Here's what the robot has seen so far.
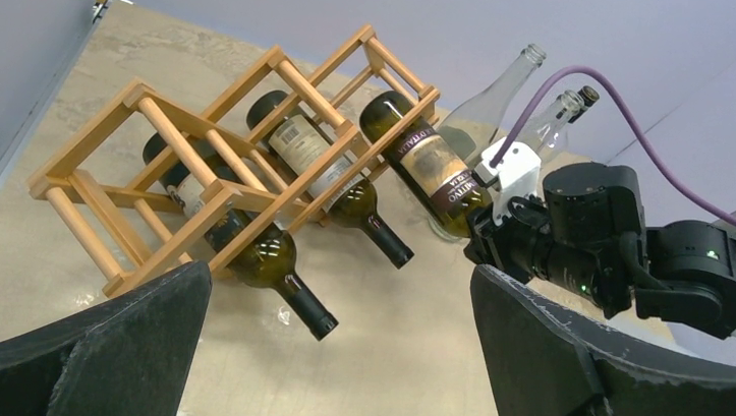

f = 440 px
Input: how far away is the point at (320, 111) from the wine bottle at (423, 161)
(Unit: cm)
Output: Close to 16cm.
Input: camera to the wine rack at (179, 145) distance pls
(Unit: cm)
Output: Depth: 34cm.
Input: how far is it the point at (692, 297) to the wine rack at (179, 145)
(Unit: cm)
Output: 40cm
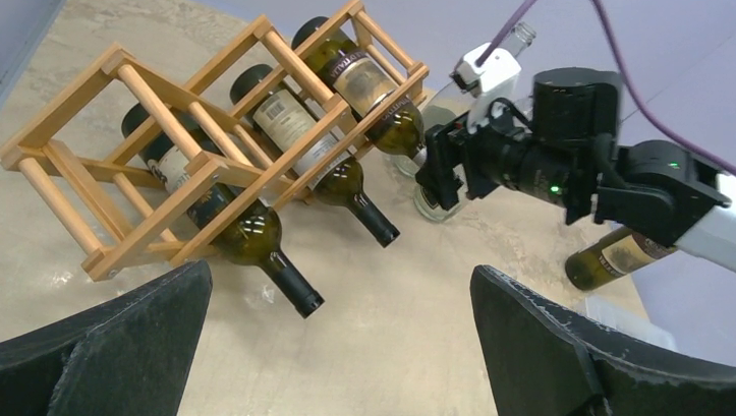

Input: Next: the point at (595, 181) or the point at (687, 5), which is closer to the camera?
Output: The point at (595, 181) is closer to the camera.
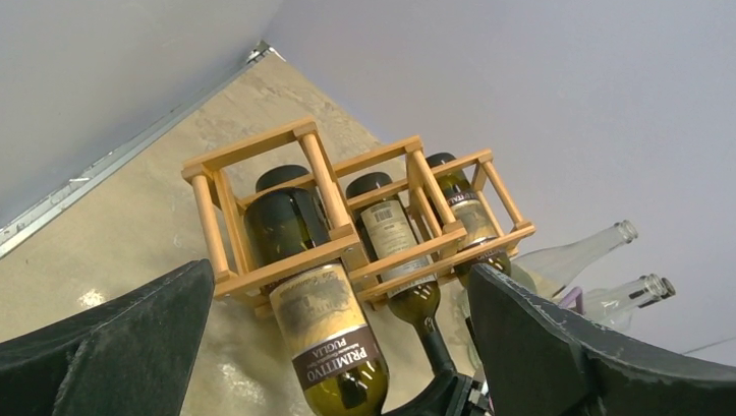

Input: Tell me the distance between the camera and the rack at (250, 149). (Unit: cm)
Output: Roughly 40cm from the viewpoint.
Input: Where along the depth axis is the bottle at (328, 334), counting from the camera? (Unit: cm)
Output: 35cm from the camera.
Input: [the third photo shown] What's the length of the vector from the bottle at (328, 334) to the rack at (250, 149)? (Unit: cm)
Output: Straight line: 18cm.
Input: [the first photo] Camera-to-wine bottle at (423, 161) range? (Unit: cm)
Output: Somewhere near 53cm.
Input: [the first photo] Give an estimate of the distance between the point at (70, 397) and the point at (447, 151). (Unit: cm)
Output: Around 50cm, point to point.
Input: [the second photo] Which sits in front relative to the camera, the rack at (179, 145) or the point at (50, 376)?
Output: The point at (50, 376) is in front.
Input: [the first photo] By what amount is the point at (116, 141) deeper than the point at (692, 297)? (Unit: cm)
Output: by 25cm
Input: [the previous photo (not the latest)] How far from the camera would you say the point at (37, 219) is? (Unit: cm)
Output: I'd say 46cm.
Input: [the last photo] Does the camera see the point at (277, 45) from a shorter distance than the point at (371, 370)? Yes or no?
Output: No.
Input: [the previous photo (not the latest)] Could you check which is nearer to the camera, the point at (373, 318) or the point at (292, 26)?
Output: I'd say the point at (373, 318).
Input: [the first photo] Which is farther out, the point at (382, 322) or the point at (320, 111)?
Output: It would be the point at (382, 322).
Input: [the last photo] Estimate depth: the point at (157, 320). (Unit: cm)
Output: That's 11cm.
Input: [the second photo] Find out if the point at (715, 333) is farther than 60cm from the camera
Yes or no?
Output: Yes.
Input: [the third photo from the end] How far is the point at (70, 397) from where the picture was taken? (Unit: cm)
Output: Roughly 8cm.
